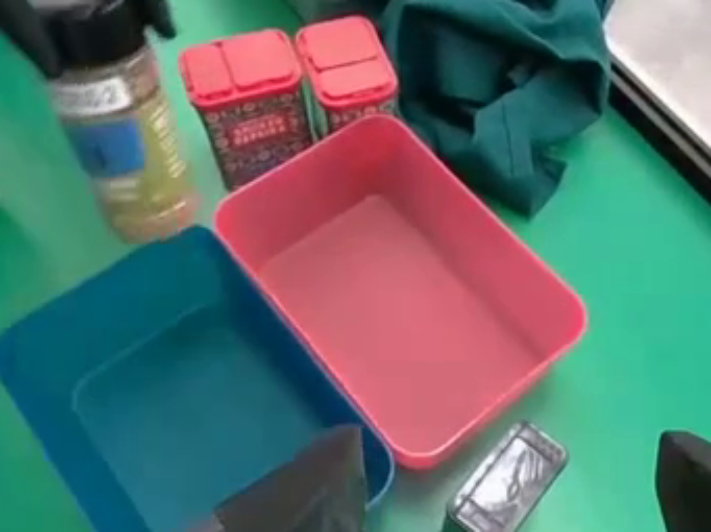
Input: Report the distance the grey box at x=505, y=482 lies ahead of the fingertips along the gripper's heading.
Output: 164 mm.
